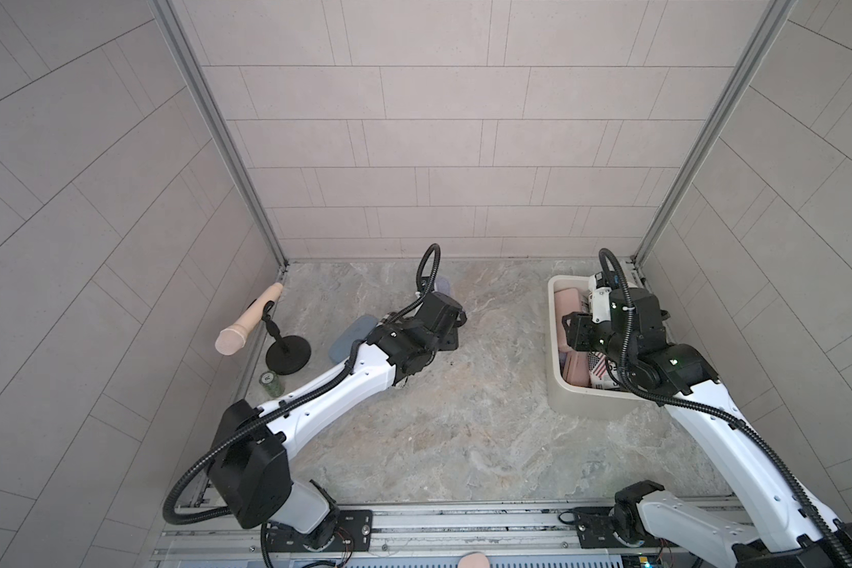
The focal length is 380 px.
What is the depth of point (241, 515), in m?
0.41
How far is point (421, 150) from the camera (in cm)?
97.7
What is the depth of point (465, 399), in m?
0.92
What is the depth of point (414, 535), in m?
0.74
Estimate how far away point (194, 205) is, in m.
0.87
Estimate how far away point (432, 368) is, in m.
0.98
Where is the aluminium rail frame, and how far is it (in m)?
(413, 543), 0.729 m
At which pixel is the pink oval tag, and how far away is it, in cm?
(473, 566), 68.4 cm
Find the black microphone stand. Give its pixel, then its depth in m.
(288, 355), 0.970 m
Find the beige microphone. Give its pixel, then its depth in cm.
(231, 339), 72.9 cm
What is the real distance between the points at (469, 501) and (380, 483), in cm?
19.3
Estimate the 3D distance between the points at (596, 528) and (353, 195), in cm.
98.8
